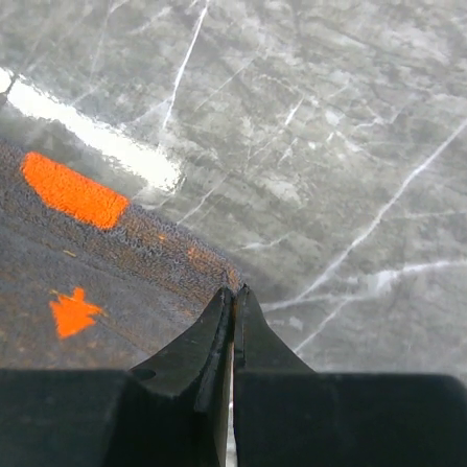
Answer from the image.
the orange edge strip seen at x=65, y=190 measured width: 0.021 meters
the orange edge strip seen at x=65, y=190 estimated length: 0.053 meters
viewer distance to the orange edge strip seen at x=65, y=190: 0.204 meters
